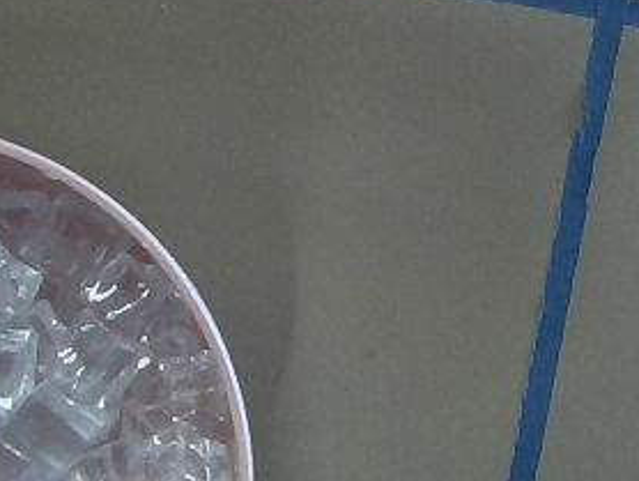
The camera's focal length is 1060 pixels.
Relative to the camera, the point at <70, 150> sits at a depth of 39.1cm.
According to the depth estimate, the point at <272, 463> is 39.4cm from the camera.
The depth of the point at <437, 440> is 38.9cm.
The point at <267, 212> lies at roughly 38.7cm from the camera.
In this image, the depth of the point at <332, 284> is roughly 38.7cm.
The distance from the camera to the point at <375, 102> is 38.2cm.
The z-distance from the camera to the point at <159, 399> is 34.2cm.
